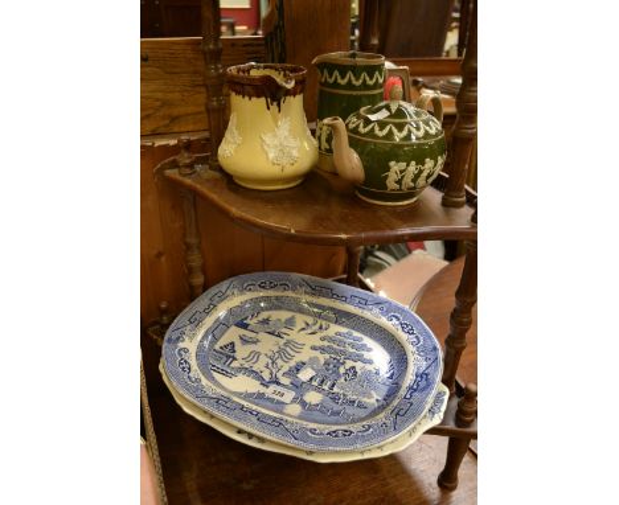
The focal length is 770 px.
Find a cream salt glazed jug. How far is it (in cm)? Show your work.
Position in the image: (267, 127)
Edge pixels: (265, 64), (269, 189)
Size in the image = sqrt((269 - 265)^2 + (189 - 64)^2) = 125 px
True size: about 17.5 cm
Distance from the camera = focal length * true size / size in the image = 770 * 17.5 / 125 = 107.8 cm
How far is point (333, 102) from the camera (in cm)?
114.3
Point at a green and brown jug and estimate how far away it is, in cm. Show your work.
Position in the image: (344, 91)
Edge pixels: (318, 164), (361, 53)
Size in the image = sqrt((361 - 318)^2 + (164 - 53)^2) = 119 px
True size: about 17.5 cm
Distance from the camera = focal length * true size / size in the image = 770 * 17.5 / 119 = 113.2 cm
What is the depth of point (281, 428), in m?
1.074
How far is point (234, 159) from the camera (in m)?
1.082
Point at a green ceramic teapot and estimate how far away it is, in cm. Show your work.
Position in the image: (390, 148)
Edge pixels: (339, 173), (441, 123)
Size in the image = sqrt((441 - 339)^2 + (173 - 123)^2) = 114 px
True size: about 15.0 cm
Distance from the camera = focal length * true size / size in the image = 770 * 15.0 / 114 = 101.3 cm
